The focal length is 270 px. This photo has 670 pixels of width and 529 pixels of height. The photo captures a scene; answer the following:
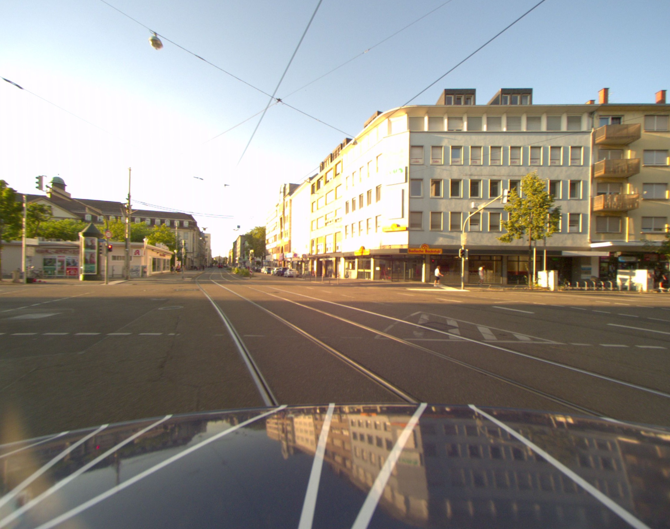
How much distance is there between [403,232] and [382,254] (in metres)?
3.05

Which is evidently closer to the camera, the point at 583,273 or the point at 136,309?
the point at 136,309

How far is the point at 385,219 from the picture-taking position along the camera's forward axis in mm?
26398

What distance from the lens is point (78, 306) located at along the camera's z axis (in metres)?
10.9

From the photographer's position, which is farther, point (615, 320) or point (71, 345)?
point (615, 320)

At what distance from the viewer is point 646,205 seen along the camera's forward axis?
25112 mm

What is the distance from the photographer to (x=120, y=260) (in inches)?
1215

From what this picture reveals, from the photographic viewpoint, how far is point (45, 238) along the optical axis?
33161 mm

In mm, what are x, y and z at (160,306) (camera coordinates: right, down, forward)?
(-7119, 1693, 10990)

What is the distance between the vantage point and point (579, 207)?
2512 cm

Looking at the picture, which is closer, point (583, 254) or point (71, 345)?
point (71, 345)

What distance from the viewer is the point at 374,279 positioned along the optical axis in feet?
92.8

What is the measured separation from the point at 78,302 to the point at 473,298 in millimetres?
19473

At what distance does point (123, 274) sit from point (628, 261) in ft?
169

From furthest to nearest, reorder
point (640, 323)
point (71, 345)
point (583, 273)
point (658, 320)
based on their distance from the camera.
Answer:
point (583, 273), point (658, 320), point (640, 323), point (71, 345)

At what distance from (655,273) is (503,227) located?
586 inches

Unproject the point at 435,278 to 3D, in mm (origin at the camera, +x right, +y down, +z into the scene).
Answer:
(8326, 1127, 22486)

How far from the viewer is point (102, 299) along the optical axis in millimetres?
12718

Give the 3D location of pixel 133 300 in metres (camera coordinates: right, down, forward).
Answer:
(-9.23, 1.65, 12.36)

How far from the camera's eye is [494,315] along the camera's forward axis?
31.8 feet

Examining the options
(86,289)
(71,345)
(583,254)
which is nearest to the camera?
(71,345)

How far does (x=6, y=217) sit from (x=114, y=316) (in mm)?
24012

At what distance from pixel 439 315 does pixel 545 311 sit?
4.95 m
